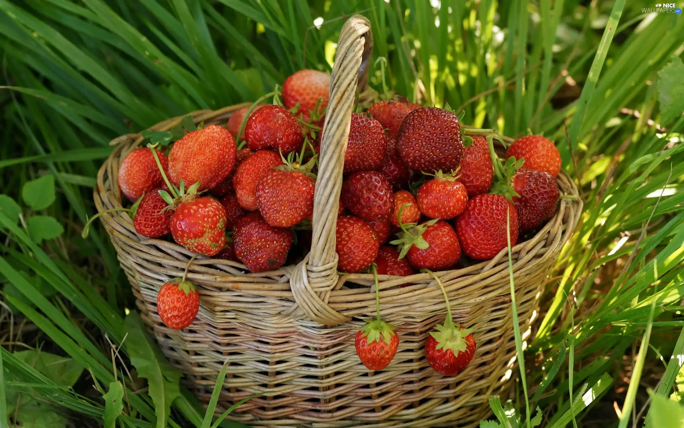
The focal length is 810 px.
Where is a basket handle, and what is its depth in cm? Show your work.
Pixel: (330, 174)
Edges: (311, 319), (358, 15)
Apparent span = √((358 - 311)² + (319 - 15)²) = 308 px
Physical span ≈ 13.0 cm
Depth = focal length · physical span / apparent span = 810 · 13.0 / 308 = 34.2 cm
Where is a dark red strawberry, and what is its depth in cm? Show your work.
Pixel: (431, 139)
Edges: (403, 120), (460, 162)
Apparent span = √((460 - 403)² + (162 - 120)²) = 71 px
Physical span ≈ 3.4 cm
Depth = focal length · physical span / apparent span = 810 · 3.4 / 71 = 38.8 cm
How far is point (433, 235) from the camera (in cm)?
38.5
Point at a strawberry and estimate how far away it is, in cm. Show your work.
Pixel: (449, 344)
Edges: (436, 275), (452, 375)
Apparent span = √((452 - 436)² + (375 - 275)²) = 101 px
Physical span ≈ 4.6 cm
Depth = focal length · physical span / apparent span = 810 · 4.6 / 101 = 36.9 cm
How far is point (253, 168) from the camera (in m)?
0.397
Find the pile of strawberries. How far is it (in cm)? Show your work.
Pixel: (375, 200)
Edges: (122, 189), (556, 207)
Apparent span = √((556 - 122)² + (207 - 189)²) = 434 px
Physical span ≈ 21.1 cm
Depth = focal length · physical span / apparent span = 810 · 21.1 / 434 = 39.4 cm
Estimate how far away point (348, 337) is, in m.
0.381
